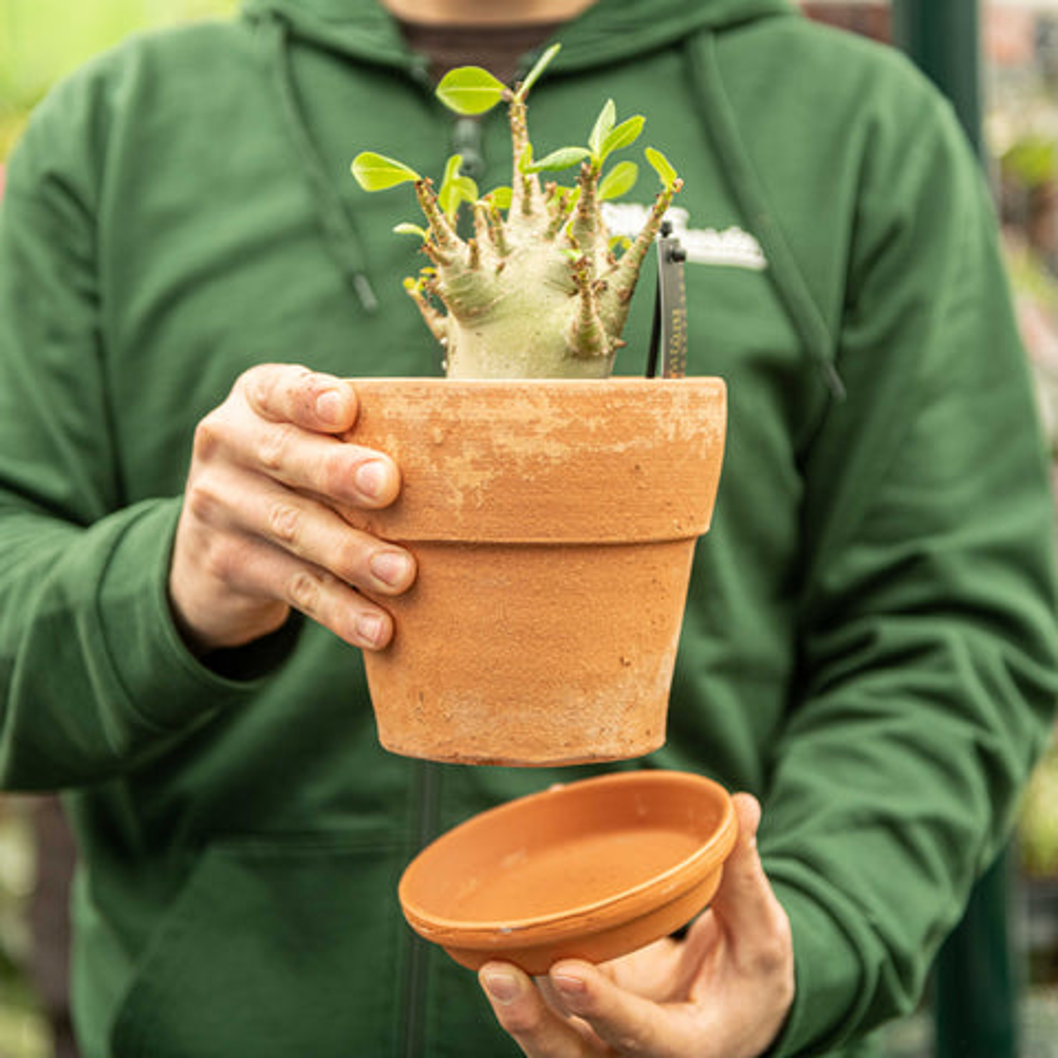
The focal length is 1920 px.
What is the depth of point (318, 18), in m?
0.839
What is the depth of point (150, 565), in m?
0.676
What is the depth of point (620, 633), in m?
0.604
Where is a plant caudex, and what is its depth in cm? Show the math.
Pixel: (525, 243)
Edge pixels: (503, 84), (543, 375)
Apparent span = √((543 - 503)² + (375 - 84)²) = 294 px
Real span ≈ 9.3 cm
Distance = focal length · real span / apparent span = 1920 · 9.3 / 294 = 60.7 cm
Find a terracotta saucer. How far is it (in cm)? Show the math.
Pixel: (571, 869)
Edge pixels: (404, 913), (735, 825)
Apparent span = √((735 - 404)² + (913 - 825)²) = 342 px
Real span ≈ 11.6 cm
Distance = focal length · real span / apparent span = 1920 · 11.6 / 342 = 65.1 cm
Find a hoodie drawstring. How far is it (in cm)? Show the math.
Pixel: (759, 208)
Edge pixels: (688, 40), (838, 397)
Apparent span = √((838 - 688)² + (397 - 40)²) = 387 px
Real span ≈ 16.1 cm
Distance = focal length · real span / apparent span = 1920 · 16.1 / 387 = 79.9 cm
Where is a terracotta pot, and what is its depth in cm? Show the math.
Pixel: (536, 560)
Edge pixels: (483, 763), (580, 384)
Apparent span = √((580 - 483)² + (763 - 384)²) = 391 px
Real span ≈ 12.1 cm
Distance = focal length · real span / apparent span = 1920 · 12.1 / 391 = 59.4 cm
